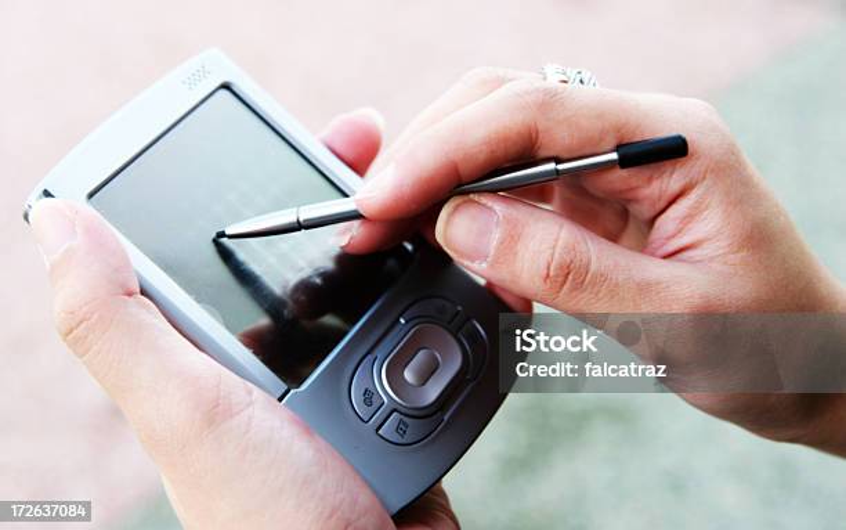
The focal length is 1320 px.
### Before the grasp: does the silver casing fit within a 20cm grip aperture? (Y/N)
Y

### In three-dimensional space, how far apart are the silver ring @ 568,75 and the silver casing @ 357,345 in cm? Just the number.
7.5

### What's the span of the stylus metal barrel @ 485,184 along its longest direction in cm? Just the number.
9.7

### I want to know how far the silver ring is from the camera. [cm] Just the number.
28.9

